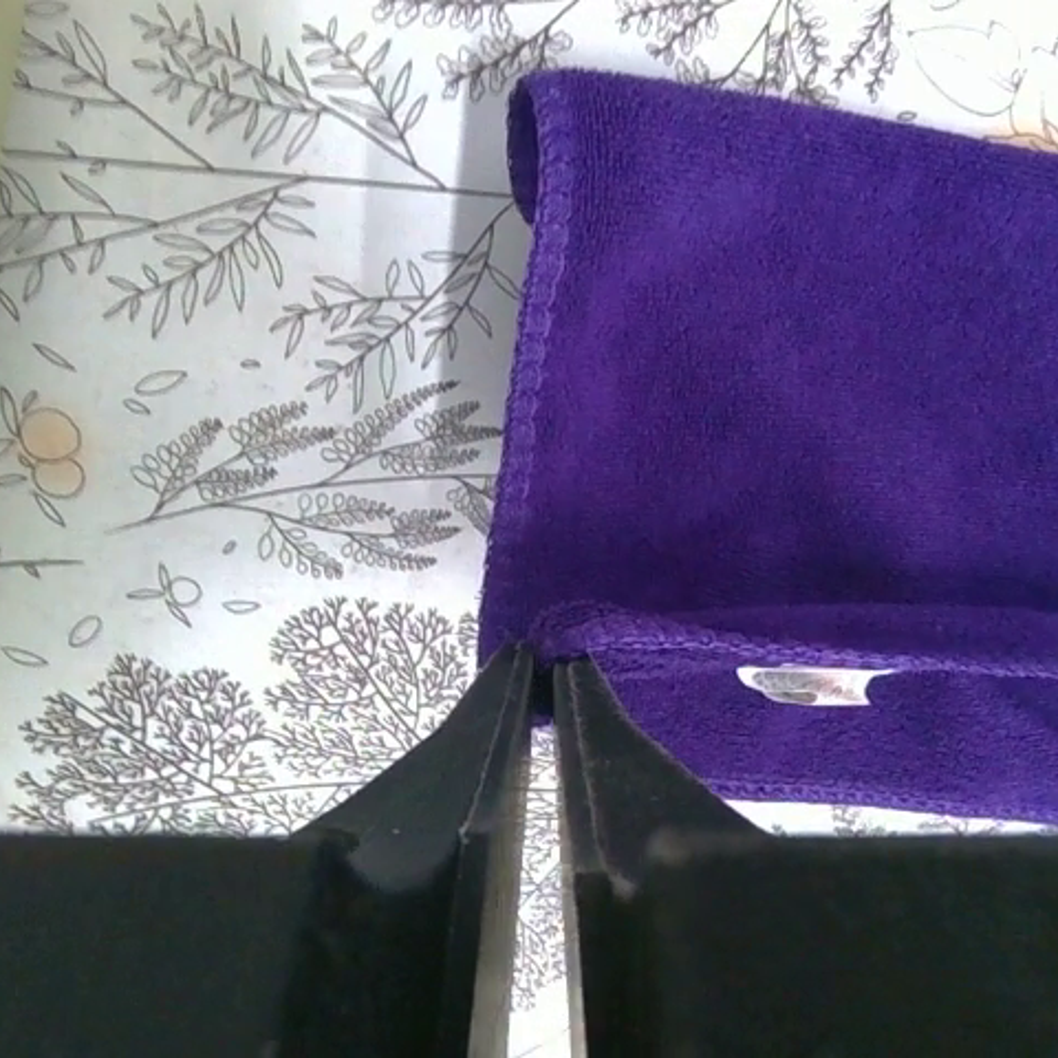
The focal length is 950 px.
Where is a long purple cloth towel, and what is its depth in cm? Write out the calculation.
Pixel: (997, 419)
Endpoints: (969, 815), (1025, 153)
Apparent span = sqrt((1025 - 969)^2 + (815 - 153)^2) = 664 px
Physical span ≈ 14.3 cm
Depth = focal length * physical span / apparent span = 950 * 14.3 / 664 = 20.5 cm
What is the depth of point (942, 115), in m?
0.184
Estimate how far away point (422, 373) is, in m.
0.178
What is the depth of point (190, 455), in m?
0.174
